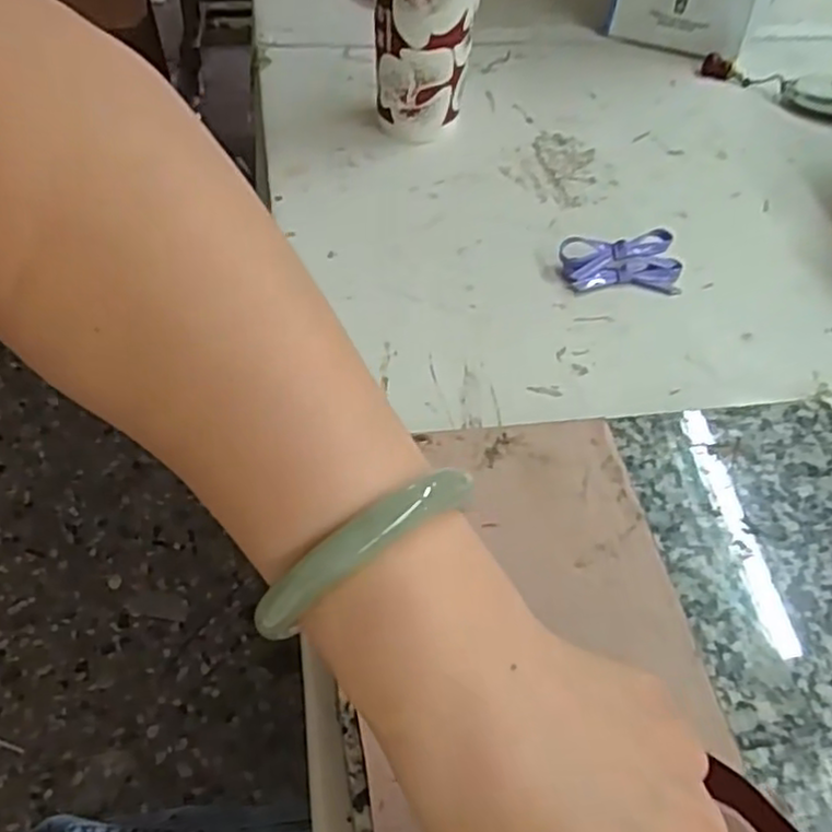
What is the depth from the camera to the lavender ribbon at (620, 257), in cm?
49.0
